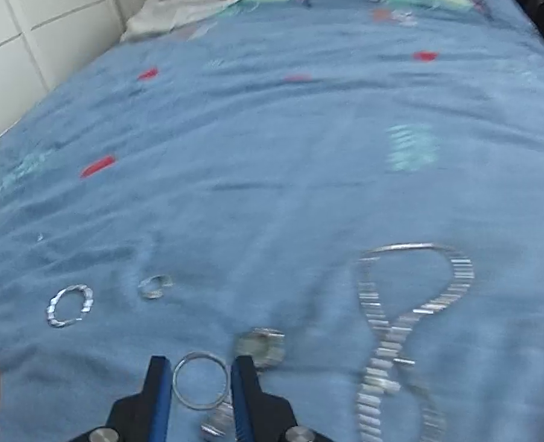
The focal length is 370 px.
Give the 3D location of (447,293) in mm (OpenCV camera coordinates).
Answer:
(115, 42, 217)

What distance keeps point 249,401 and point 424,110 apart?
1.374 feet

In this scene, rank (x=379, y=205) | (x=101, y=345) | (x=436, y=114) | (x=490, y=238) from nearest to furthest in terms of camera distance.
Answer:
(x=101, y=345) → (x=490, y=238) → (x=379, y=205) → (x=436, y=114)

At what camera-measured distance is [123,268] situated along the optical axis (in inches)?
10.67

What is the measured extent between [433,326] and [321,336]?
0.227ft

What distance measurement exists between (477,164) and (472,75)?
27.4cm

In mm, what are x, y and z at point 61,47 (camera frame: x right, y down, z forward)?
(-838, -779, 1271)

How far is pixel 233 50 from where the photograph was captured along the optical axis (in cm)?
71.2

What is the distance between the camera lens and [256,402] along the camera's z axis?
8.9cm

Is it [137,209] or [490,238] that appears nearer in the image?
[490,238]

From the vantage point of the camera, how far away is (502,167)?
12.41 inches

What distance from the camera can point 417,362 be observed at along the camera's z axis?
18.5cm

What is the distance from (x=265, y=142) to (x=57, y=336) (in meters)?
0.27

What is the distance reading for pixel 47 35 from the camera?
1189 millimetres

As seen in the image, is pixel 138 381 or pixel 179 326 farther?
pixel 179 326

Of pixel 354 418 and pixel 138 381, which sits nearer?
pixel 354 418

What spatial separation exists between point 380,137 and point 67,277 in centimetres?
32.8

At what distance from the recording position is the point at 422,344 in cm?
19.3

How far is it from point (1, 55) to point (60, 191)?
108.3cm

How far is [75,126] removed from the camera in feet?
1.82

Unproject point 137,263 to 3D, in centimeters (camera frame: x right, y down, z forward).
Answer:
(-10.4, 3.2, 27.3)

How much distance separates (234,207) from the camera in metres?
0.31

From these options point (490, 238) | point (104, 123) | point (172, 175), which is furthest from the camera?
point (104, 123)
